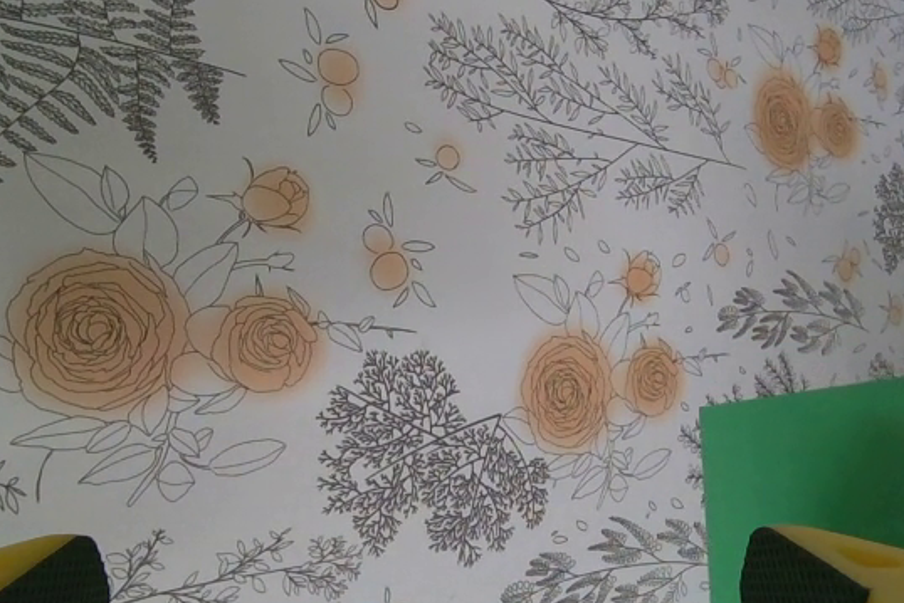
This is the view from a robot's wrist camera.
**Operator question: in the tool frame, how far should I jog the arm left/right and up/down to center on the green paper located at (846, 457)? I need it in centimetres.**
right 19.1, then down 10.8

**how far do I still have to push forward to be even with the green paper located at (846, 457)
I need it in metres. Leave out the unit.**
0.163

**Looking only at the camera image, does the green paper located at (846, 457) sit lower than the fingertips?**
no

